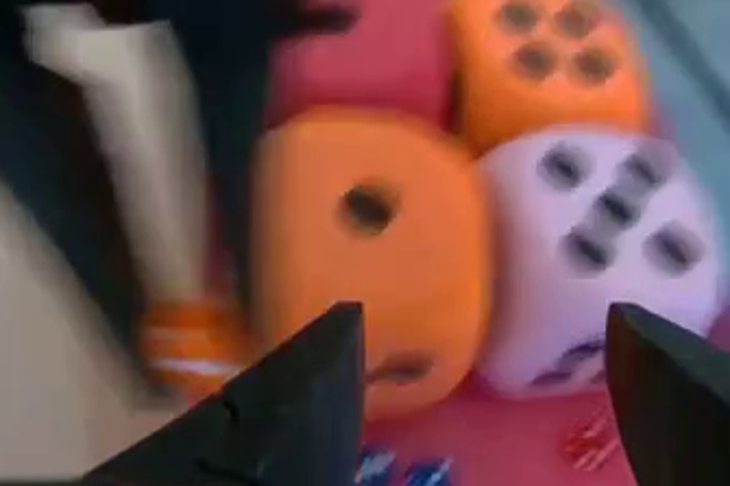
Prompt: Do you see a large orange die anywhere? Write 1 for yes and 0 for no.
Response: 1

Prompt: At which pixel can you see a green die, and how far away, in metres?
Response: No green die in view, so I can't say.

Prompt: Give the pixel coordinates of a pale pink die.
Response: x=606, y=251

